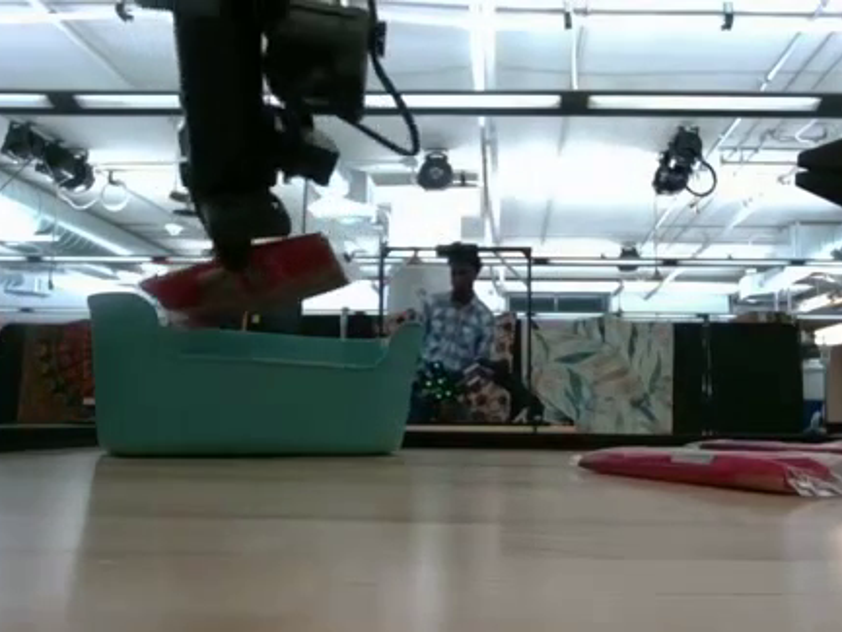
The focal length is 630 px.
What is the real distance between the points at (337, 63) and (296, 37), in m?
0.03
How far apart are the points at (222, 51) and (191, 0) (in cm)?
3.3
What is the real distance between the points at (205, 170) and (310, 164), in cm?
7.7
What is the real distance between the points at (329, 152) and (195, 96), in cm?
10.1
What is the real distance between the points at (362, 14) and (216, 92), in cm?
11.9
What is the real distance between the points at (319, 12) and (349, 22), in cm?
2.8
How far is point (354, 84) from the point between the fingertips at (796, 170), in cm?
32.6
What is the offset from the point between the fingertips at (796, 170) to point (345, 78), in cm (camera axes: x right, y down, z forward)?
-32.7, -5.9, -2.0
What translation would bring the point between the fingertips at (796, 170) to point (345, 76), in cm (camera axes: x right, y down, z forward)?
-32.7, -6.0, -2.1
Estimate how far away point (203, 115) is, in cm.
44.9
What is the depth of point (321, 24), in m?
0.44
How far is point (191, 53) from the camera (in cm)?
42.7
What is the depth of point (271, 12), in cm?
45.1
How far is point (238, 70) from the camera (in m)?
0.44
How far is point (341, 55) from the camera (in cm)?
43.9
